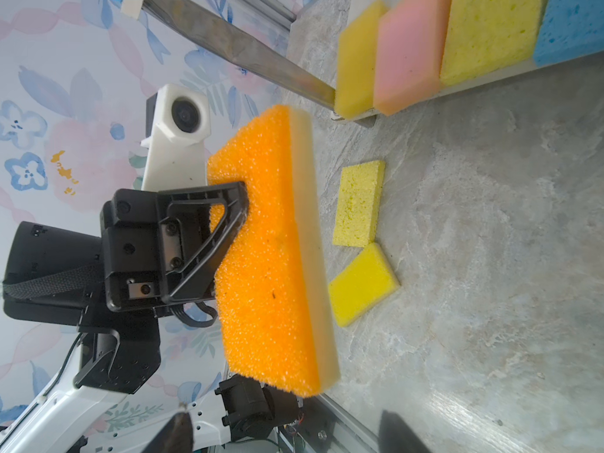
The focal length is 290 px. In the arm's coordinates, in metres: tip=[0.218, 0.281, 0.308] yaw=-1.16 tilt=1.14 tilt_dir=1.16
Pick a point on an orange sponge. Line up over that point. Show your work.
Orange sponge: at (269, 271)
Going straight down, the gripper lands at: (557, 375)
Offset right in the picture: about -0.025 m
Offset up in the picture: about 0.055 m
Picture right, in the arm's axes = (cos(yaw), sin(yaw)) = (cos(-1.16), sin(-1.16)) = (0.399, -0.917)
Picture up, in the arm's axes = (-sin(yaw), cos(yaw)) = (0.917, 0.399)
Move = offset right * picture right + offset up * picture up = -0.025 * (0.399, -0.917) + 0.055 * (0.917, 0.399) = (0.040, 0.045) m
Target = tip + move = (0.218, 0.281) + (0.040, 0.045) = (0.258, 0.326) m
Distance to move = sqrt(0.040^2 + 0.045^2) = 0.060 m
Lined up already (within 0.02 m)? 0.060 >= 0.02, so no
